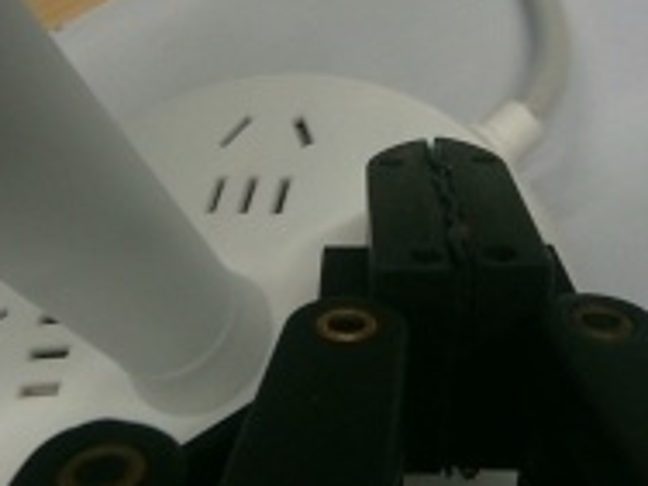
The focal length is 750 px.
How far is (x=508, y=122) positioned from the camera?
13.1cm

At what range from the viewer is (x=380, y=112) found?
137mm

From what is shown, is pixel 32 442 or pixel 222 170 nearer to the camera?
pixel 32 442

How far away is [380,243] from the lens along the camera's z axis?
0.274ft

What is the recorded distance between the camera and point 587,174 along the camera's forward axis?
153mm

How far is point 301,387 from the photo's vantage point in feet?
0.21

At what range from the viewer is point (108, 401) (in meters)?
0.10

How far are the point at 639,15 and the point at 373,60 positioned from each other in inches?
2.55

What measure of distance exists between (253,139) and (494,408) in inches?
3.09

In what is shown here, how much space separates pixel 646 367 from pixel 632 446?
0.037ft

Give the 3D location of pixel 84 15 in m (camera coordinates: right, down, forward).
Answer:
(-0.075, -0.072, 0.234)

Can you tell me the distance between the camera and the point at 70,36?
23.2 cm

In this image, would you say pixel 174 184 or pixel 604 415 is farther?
pixel 174 184

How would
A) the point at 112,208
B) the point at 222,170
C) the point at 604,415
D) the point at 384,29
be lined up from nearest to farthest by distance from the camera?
the point at 604,415, the point at 112,208, the point at 222,170, the point at 384,29

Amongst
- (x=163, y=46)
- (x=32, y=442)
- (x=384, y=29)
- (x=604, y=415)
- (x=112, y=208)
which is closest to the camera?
(x=604, y=415)

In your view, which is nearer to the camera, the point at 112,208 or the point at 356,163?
the point at 112,208

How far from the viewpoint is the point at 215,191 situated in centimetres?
14.0

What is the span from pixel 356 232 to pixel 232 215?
0.03 meters

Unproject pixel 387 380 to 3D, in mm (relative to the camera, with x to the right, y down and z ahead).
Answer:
(6, 12, 65)

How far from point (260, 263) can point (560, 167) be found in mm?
70

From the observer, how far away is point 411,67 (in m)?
0.18

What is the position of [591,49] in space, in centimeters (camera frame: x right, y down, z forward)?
(6.3, -4.5, 16.9)
